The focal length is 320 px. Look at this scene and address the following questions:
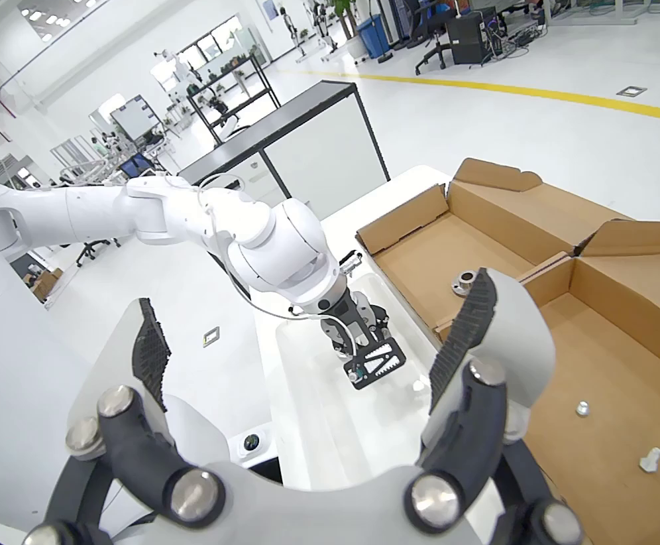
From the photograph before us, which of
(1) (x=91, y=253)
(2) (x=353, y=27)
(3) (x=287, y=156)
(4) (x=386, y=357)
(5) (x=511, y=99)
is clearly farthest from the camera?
(2) (x=353, y=27)

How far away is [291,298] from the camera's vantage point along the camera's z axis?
1.294 feet

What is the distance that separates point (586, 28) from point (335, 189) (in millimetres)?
3318

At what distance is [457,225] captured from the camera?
2.208 feet

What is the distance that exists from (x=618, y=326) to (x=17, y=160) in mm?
7500

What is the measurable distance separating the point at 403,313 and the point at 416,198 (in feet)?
0.885

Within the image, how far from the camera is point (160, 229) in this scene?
451 millimetres

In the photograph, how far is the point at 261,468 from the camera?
821 millimetres

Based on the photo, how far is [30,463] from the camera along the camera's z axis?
0.315 meters

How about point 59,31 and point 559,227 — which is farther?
point 59,31

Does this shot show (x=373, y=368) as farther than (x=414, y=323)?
No

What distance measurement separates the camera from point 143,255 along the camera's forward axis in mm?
3387

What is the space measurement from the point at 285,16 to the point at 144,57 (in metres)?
2.352

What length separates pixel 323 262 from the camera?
385mm

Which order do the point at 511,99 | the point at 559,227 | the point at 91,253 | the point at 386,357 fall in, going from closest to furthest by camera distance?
the point at 386,357 < the point at 559,227 < the point at 511,99 < the point at 91,253

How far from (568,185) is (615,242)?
1417 mm

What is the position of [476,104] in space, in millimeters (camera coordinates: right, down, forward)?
(1154, -1339, 2568)

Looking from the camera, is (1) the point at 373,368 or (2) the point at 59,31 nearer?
(1) the point at 373,368

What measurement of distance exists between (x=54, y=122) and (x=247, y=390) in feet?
20.521

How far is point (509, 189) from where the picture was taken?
73.4cm

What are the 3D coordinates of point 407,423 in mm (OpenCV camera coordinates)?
(102, 207, 429)

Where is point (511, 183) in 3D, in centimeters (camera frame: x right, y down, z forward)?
(40.8, -20.2, 73.5)

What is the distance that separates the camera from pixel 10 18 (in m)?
4.248
